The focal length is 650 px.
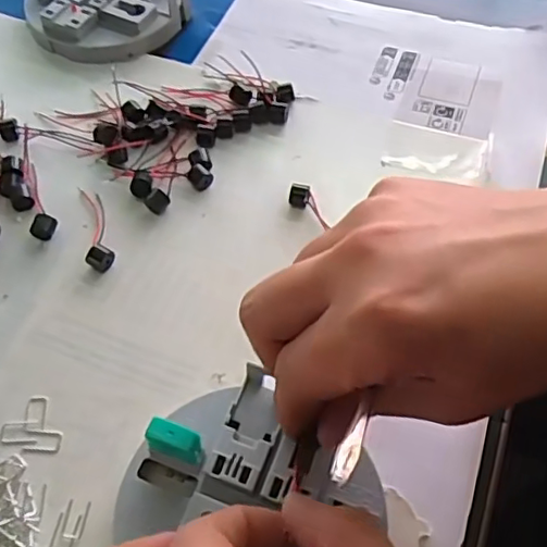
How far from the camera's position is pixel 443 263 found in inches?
7.56

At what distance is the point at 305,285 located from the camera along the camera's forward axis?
8.26 inches

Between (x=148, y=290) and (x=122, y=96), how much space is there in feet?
0.417

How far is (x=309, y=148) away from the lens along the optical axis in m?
0.371

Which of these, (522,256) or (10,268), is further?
(10,268)

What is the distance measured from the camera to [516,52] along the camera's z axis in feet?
1.346

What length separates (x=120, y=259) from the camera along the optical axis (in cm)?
32.9

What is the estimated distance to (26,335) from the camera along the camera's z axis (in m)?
0.307

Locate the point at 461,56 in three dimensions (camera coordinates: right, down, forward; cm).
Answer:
(12.2, -14.1, 41.6)

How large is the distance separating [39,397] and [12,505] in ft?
0.154

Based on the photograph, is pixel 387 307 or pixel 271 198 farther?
pixel 271 198

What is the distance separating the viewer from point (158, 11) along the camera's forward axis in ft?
1.355

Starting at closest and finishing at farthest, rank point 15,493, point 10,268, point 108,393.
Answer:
point 15,493 < point 108,393 < point 10,268

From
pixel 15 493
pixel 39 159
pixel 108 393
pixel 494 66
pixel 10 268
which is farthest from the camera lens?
pixel 494 66

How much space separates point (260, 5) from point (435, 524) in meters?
0.346

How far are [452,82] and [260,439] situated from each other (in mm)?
259

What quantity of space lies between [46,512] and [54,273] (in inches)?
4.54

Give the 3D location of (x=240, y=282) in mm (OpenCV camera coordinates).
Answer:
(-16, 4, 325)

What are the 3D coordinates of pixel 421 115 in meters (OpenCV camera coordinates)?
(0.089, -0.095, 0.387)

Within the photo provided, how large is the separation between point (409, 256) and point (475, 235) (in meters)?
0.023

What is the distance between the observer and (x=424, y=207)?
213 mm

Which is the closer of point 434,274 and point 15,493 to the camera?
point 434,274

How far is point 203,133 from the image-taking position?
1.204ft
